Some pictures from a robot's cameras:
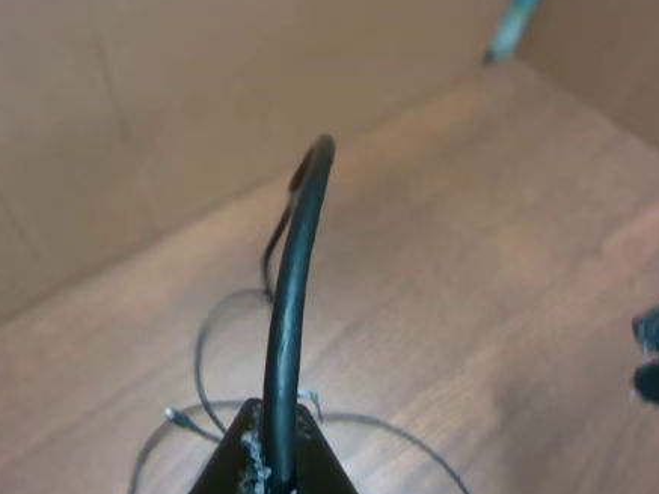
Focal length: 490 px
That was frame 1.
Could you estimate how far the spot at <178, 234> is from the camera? 67.4 centimetres
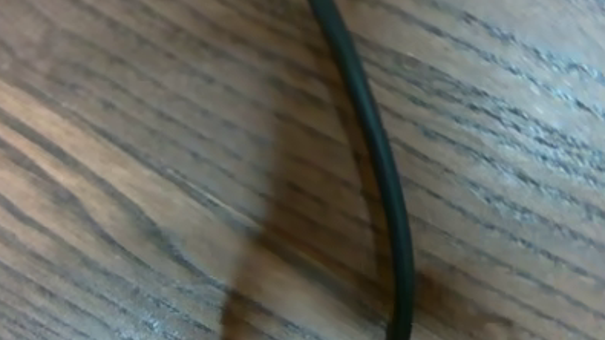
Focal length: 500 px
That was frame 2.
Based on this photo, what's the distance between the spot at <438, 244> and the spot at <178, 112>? 5.7 centimetres
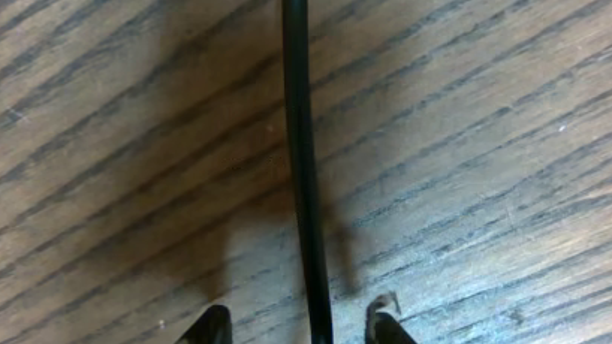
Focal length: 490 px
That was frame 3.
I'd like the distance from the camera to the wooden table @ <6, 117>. 9.3 centimetres
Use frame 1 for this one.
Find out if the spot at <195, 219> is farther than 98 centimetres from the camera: No
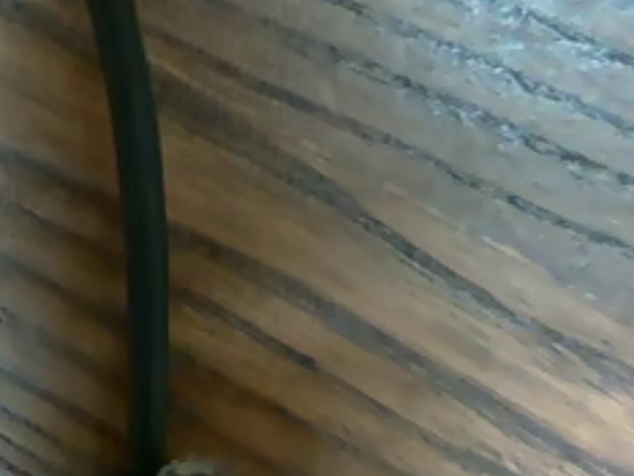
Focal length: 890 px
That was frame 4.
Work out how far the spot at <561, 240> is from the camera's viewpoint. 9.3 centimetres
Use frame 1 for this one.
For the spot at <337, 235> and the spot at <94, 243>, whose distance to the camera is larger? The spot at <337, 235>
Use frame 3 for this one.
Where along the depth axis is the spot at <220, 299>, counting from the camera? 10.6 centimetres
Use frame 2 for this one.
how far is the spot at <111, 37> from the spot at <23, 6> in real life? 1.7 centimetres
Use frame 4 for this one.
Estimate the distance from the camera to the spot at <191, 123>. 8.4 centimetres
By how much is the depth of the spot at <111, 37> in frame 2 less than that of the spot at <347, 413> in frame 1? 46.2 centimetres
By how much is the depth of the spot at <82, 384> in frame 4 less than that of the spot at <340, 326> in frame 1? 53.3 centimetres
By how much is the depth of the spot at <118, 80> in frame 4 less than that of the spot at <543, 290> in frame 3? 2.7 centimetres
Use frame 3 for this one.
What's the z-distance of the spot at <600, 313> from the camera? 11.0 centimetres
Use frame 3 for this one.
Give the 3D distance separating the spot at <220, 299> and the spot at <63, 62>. 5.8 centimetres
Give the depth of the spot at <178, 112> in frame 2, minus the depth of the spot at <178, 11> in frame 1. -36.3 centimetres
